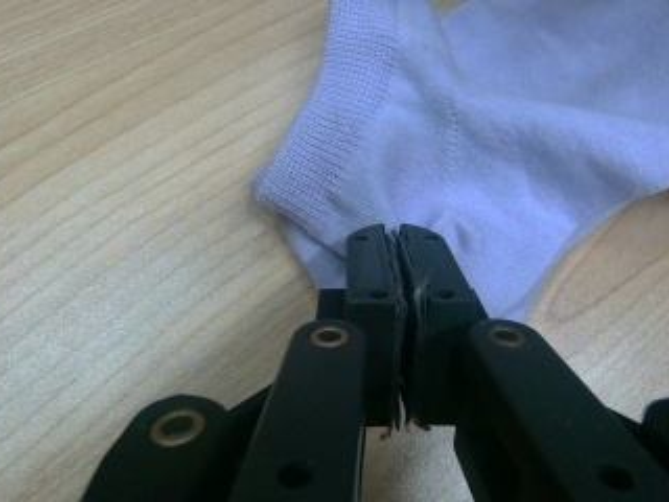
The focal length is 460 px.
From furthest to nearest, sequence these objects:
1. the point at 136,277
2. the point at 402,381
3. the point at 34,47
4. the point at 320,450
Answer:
1. the point at 34,47
2. the point at 136,277
3. the point at 402,381
4. the point at 320,450

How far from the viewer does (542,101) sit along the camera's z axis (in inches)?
4.93

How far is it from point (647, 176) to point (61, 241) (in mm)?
147

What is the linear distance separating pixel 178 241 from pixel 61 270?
27mm

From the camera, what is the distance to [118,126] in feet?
0.409

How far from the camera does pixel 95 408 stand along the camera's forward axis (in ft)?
0.325

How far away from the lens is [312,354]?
0.064 metres

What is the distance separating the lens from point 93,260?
0.111 meters

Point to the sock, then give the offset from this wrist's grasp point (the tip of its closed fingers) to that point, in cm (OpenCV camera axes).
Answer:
(536,116), offset (3.9, -4.3, 0.3)

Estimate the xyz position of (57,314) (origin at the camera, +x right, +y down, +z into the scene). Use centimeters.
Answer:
(-6.3, 1.5, 10.6)

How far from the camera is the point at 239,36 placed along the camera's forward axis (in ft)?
0.456

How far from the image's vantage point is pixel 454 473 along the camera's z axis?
0.329 ft

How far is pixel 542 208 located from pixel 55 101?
136mm

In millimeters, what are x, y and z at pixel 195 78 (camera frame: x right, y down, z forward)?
(-40, -50, 132)

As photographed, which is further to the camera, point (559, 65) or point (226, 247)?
point (559, 65)

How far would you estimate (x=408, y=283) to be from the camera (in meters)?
0.080

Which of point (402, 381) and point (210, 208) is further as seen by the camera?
point (210, 208)

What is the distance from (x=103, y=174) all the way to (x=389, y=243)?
0.254 ft
